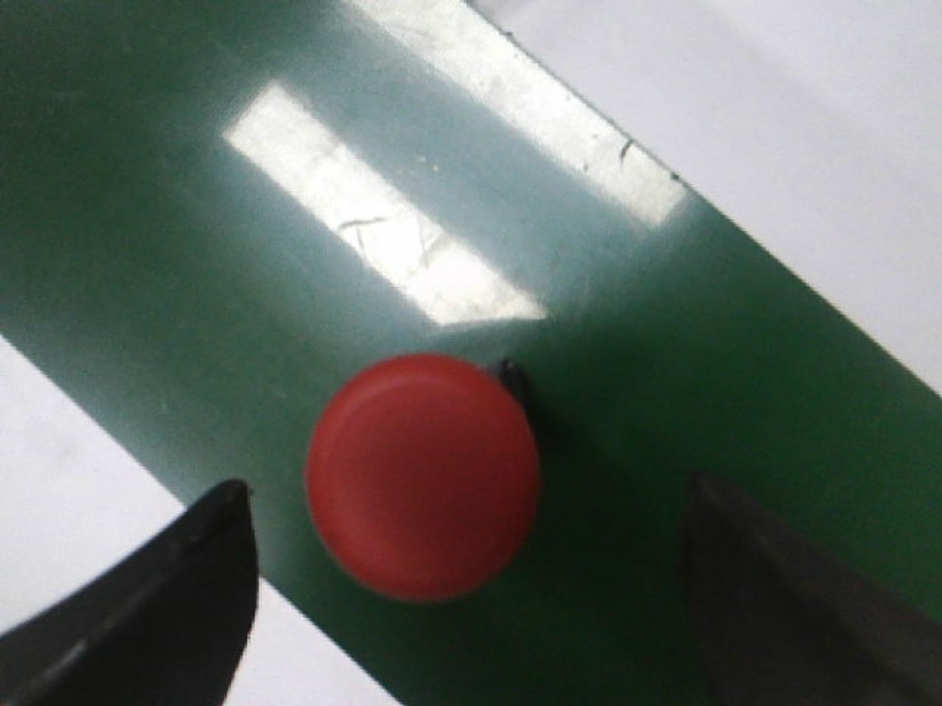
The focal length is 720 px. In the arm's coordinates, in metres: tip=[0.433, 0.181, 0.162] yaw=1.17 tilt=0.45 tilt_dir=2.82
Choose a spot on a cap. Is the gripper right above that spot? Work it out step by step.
Cap: pixel (423, 477)
Going straight down, the gripper lands at: (484, 534)
Gap right in the image ≈ -0.008 m
Gap up in the image ≈ 0.011 m
Image right, in the arm's axes = (cos(yaw), sin(yaw)) = (cos(1.17), sin(1.17)) = (0.390, 0.921)
Image up, in the arm's axes = (-sin(yaw), cos(yaw)) = (-0.921, 0.390)
Move = gap right × image right + gap up × image up = -0.008 × (0.390, 0.921) + 0.011 × (-0.921, 0.390) = (-0.013, -0.003) m
Target = tip + move = (0.433, 0.181) + (-0.013, -0.003) = (0.420, 0.178) m
Distance to move = √((-0.013)² + (-0.003)²) = 0.013 m
Lined up (within 0.02 m)? 0.013 < 0.02, so yes
